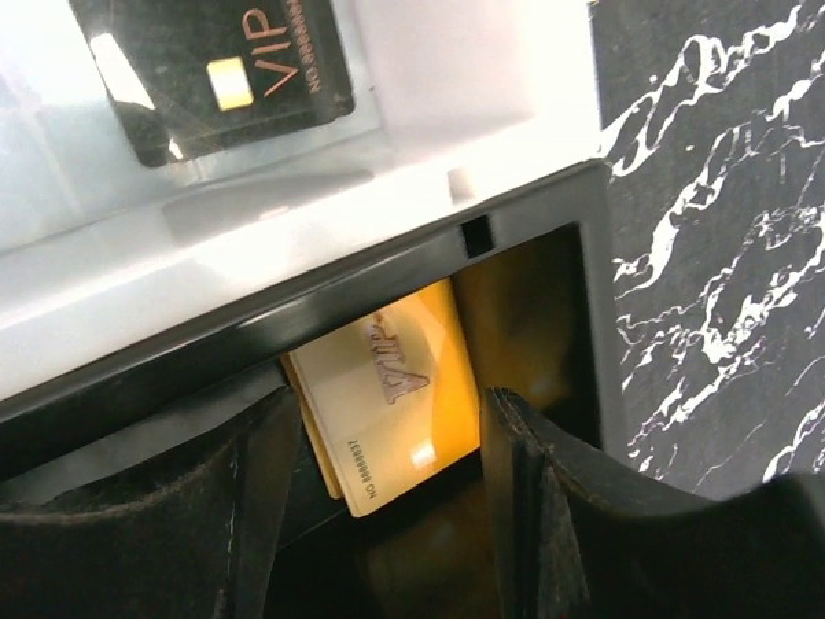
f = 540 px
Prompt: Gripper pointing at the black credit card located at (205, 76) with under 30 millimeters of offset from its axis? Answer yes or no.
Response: No

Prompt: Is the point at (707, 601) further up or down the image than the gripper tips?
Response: Down

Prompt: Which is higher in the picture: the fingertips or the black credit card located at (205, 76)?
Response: The black credit card located at (205, 76)

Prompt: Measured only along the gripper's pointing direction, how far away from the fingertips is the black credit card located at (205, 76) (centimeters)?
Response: 5.2 centimeters

